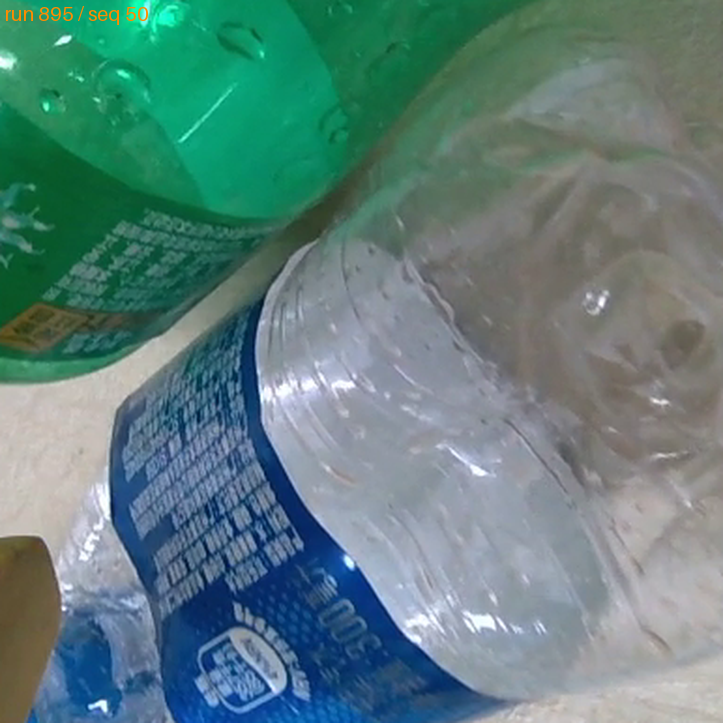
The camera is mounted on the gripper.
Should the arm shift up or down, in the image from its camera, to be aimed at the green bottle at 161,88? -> up
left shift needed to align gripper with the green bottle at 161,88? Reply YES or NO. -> YES
